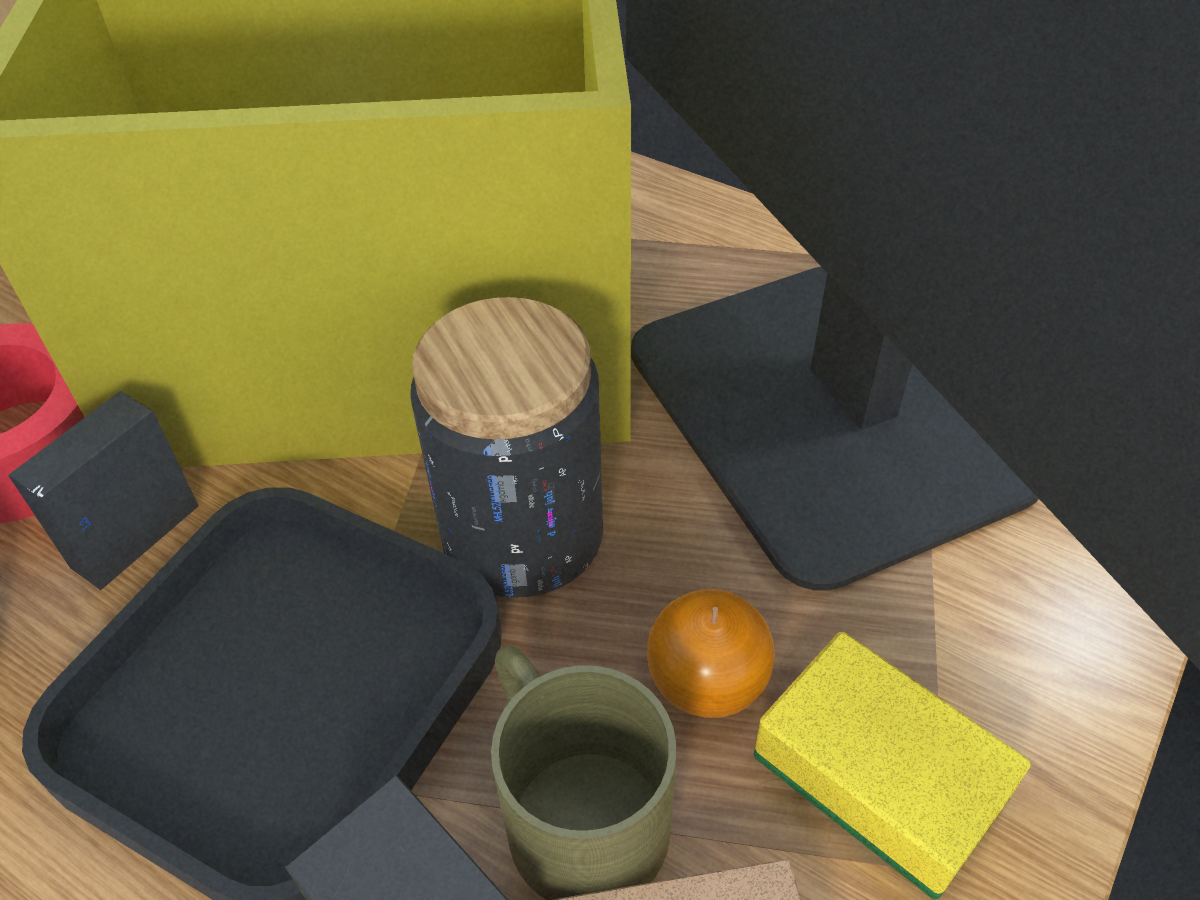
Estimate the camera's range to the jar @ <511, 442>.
47.9 cm

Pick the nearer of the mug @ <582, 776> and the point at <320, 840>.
the point at <320, 840>

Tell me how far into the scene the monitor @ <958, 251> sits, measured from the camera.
47.7 cm

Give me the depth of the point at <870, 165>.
51.6 cm

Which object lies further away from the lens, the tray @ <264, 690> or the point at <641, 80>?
the point at <641, 80>

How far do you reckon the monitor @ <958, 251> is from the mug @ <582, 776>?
28.9 cm

